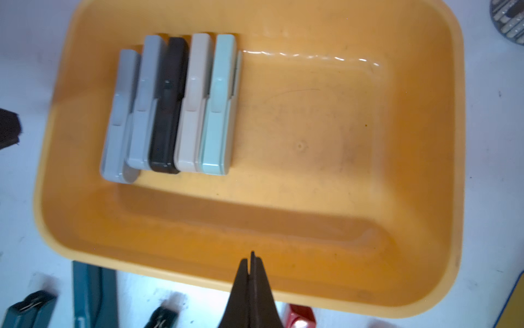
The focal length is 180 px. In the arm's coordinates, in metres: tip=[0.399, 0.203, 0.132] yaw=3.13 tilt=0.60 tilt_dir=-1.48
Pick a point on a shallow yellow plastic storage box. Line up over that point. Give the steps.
Shallow yellow plastic storage box: pixel (339, 195)
Going straight down, the gripper lands at: (263, 226)
Gap right in the picture ~ 0.085 m
Gap up in the picture ~ 0.033 m
Picture right, in the arm's axes = (cos(yaw), sin(yaw)) = (cos(3.13), sin(3.13)) = (-1.000, 0.012)
Picture up, in the arm's axes = (-sin(yaw), cos(yaw)) = (-0.012, -1.000)
Move = gap right * picture right + gap up * picture up = 0.085 * (-1.000, 0.012) + 0.033 * (-0.012, -1.000) = (-0.085, -0.032) m
Goal = tip + move = (0.399, 0.203) + (-0.085, -0.032) = (0.314, 0.171) m
Length of the move = sqrt((-0.085)**2 + (-0.032)**2) = 0.091 m
Lined up before moving (within 0.02 m)? 0.091 >= 0.02, so no
